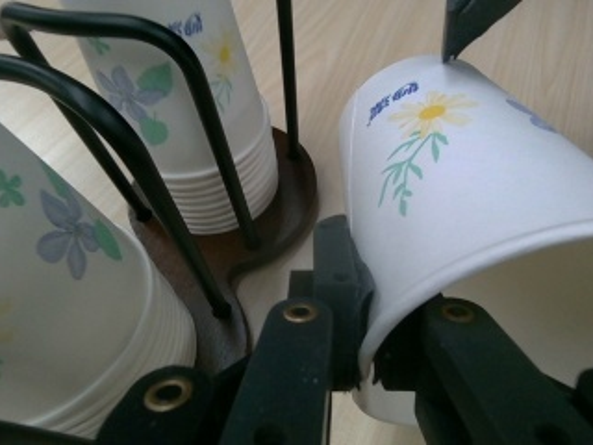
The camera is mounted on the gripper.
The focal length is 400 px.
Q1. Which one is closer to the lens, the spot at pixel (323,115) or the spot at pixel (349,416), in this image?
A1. The spot at pixel (349,416) sits closer.

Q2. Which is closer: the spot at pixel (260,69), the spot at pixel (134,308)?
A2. The spot at pixel (134,308) is closer to the camera.

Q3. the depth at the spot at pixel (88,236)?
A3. Somewhere near 10.9 cm.

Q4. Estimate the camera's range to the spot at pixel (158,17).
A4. The spot at pixel (158,17) sits about 12.8 cm away.

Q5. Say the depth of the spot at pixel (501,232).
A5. It's roughly 6.4 cm from the lens.

